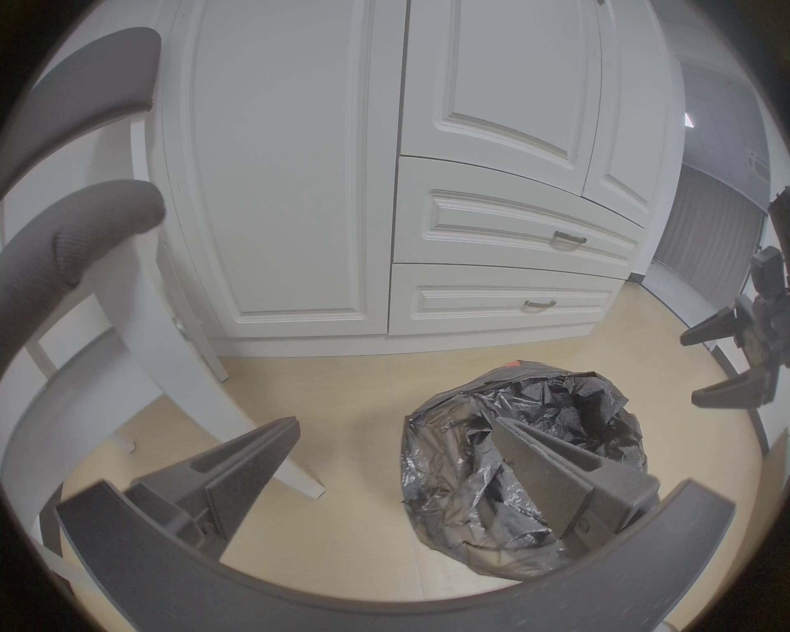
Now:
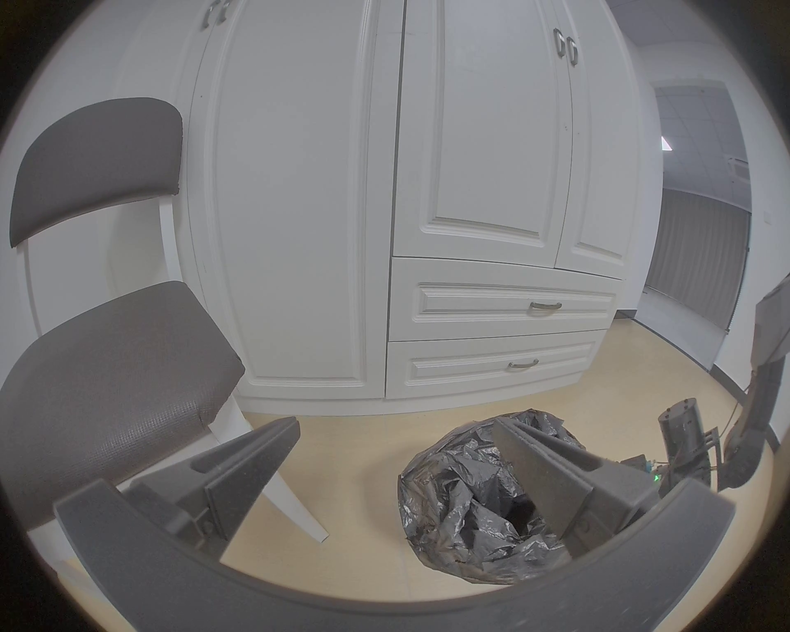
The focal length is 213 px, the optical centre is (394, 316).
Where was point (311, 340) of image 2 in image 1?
[302, 263]
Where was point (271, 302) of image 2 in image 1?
[254, 217]
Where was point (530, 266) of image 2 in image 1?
[557, 188]
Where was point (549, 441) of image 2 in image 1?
on the gripper
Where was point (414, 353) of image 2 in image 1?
[423, 279]
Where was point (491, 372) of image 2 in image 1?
[506, 309]
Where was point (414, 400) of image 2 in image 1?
[420, 337]
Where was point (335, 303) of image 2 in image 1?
[329, 214]
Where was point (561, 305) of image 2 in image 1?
[585, 240]
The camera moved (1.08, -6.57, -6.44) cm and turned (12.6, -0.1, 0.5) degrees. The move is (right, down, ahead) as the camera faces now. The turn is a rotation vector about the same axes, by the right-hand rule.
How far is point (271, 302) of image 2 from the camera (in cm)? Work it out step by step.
In image 1: (254, 217)
Lens distortion: too large to triangulate
Depth ≈ 39.0 cm
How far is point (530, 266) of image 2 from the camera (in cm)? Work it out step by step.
In image 1: (557, 188)
Lens distortion: too large to triangulate
Depth ≈ 42.8 cm
